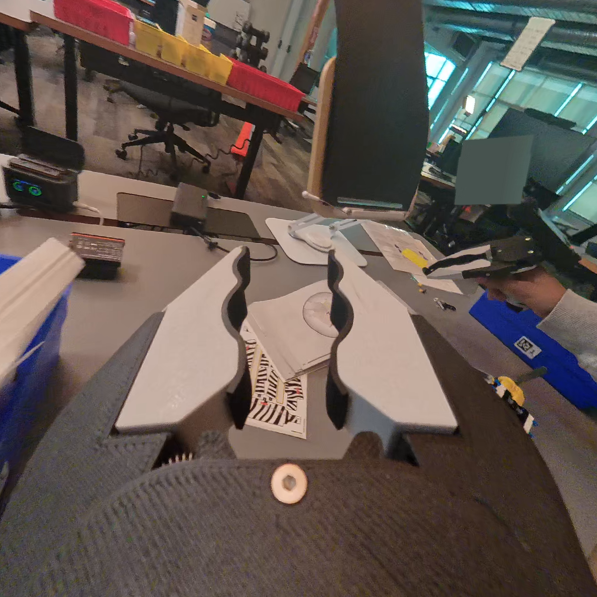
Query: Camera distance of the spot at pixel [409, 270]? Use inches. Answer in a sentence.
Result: In camera coordinates, the spot at pixel [409, 270] has a depth of 31.1 in.
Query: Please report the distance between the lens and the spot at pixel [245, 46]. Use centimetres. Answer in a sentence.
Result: From the viewpoint of this photo, the spot at pixel [245, 46] is 168.4 cm away.
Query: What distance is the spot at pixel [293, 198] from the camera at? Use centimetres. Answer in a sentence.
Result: The distance between the lens and the spot at pixel [293, 198] is 279.1 cm.
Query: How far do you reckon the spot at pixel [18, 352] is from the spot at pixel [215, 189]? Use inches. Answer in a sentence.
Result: The distance of the spot at pixel [18, 352] from the spot at pixel [215, 189] is about 93.5 in.
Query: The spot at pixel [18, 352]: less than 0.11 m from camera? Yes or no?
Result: No
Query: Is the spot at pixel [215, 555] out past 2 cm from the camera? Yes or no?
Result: Yes
